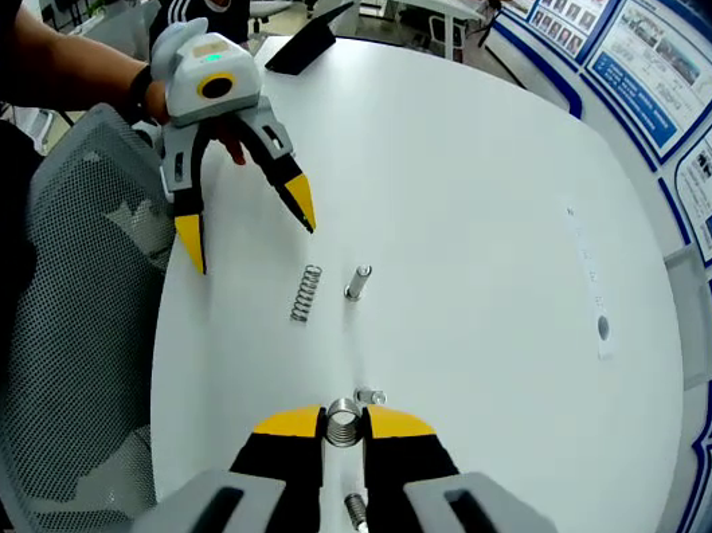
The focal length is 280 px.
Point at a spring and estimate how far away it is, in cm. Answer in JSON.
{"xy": [302, 305], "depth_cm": 25.8}
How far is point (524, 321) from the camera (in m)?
0.284
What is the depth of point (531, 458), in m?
0.220
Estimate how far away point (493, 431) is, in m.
0.232
